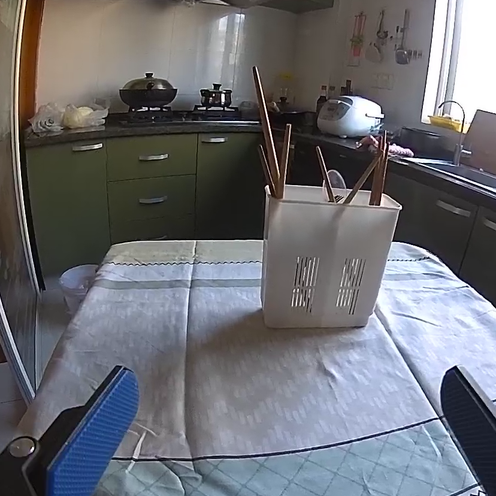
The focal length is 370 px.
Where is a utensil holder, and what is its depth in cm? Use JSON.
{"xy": [326, 253], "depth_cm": 39.3}
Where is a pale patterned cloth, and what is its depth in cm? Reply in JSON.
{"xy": [286, 480], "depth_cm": 25.3}
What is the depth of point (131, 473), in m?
0.234
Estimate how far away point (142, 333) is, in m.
0.394
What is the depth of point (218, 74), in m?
2.148
